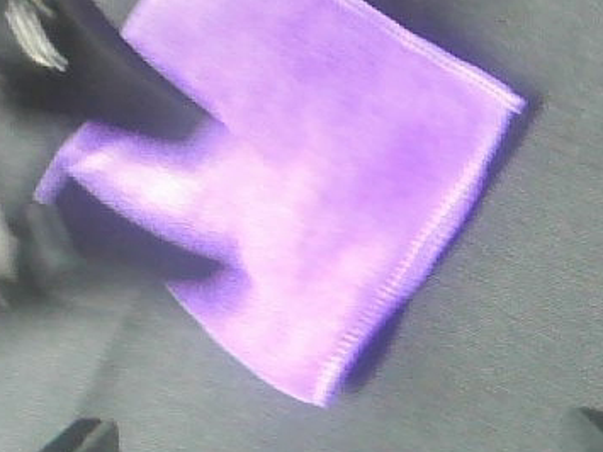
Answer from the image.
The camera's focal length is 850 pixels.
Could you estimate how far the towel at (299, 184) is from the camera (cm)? 37.0
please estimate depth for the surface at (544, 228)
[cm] 33.9
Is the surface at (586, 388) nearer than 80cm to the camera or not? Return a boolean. true
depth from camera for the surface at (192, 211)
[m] 0.384
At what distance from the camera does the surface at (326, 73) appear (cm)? 37.1
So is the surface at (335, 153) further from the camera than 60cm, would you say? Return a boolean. false
